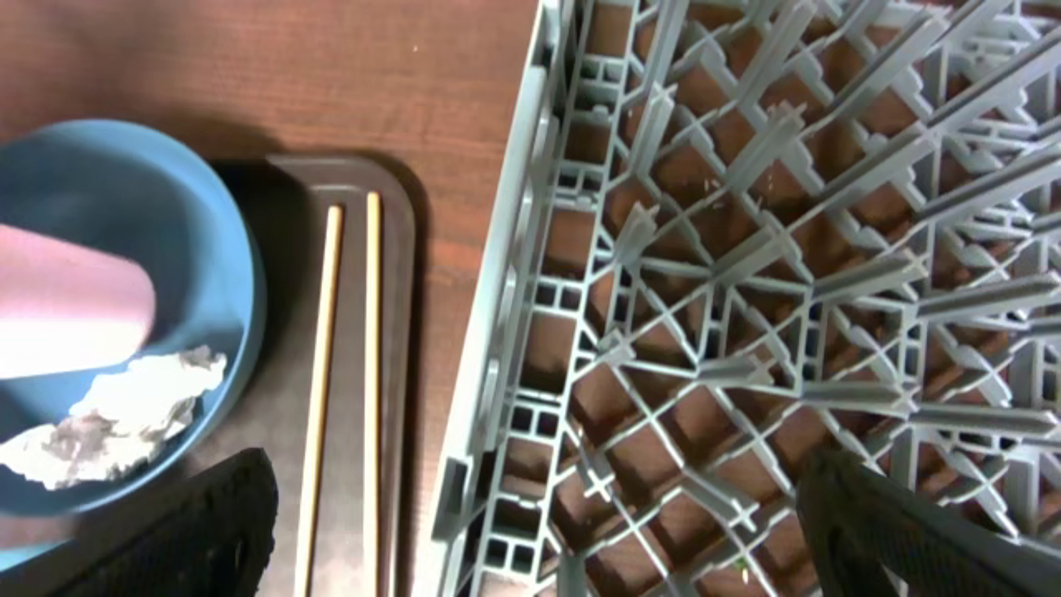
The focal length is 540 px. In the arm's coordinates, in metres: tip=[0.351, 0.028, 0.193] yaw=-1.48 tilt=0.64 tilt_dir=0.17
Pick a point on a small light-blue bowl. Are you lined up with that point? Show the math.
Small light-blue bowl: at (108, 188)
Spot straight below the gripper: (549, 437)
Offset right in the image: about -0.257 m
Offset up in the image: about 0.139 m
Image right, in the arm's axes = (cos(yaw), sin(yaw)) = (cos(-1.48), sin(-1.48)) = (0.091, -0.996)
Image up, in the arm's axes = (-sin(yaw), cos(yaw)) = (0.996, 0.091)
Move = offset right * image right + offset up * image up = -0.257 * (0.091, -0.996) + 0.139 * (0.996, 0.091) = (0.115, 0.269) m
Goal = tip + move = (0.351, 0.028) + (0.115, 0.269) = (0.466, 0.297) m
Length of the move = sqrt(0.115^2 + 0.269^2) = 0.293 m
Lined up (within 0.02 m)? 0.293 >= 0.02, so no
